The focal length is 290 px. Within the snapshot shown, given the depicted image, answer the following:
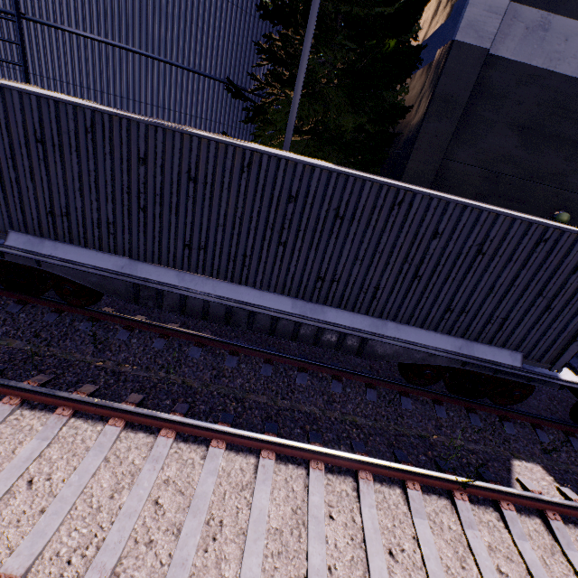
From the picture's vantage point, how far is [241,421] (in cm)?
496

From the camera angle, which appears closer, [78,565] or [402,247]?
[78,565]

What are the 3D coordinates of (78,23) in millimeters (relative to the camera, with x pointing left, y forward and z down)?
(6174, 8461, -7787)

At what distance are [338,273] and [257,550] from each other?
4.07 m

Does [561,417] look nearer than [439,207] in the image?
No

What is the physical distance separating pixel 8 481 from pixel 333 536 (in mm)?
4032

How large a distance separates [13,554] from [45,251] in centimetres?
452

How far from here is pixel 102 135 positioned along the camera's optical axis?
15.1 ft

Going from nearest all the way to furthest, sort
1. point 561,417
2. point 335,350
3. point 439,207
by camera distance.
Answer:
1. point 439,207
2. point 335,350
3. point 561,417

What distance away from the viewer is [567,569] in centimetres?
405

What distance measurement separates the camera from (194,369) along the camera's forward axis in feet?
19.0

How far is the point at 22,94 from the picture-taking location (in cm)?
444

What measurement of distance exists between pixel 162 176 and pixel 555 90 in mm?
10216

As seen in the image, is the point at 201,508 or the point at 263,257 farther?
the point at 263,257

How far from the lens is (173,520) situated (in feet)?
11.5

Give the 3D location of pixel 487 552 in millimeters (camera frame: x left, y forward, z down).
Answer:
(-2705, 3943, 3592)

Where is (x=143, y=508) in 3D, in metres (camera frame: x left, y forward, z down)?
(1.79, 3.54, 2.68)

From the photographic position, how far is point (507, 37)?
7273mm

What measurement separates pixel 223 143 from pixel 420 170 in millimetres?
6449

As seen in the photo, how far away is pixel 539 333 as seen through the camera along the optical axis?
5.56 metres

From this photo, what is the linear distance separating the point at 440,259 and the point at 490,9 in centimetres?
681

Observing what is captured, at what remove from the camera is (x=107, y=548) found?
3119 mm

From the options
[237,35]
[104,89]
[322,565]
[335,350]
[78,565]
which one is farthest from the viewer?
[237,35]
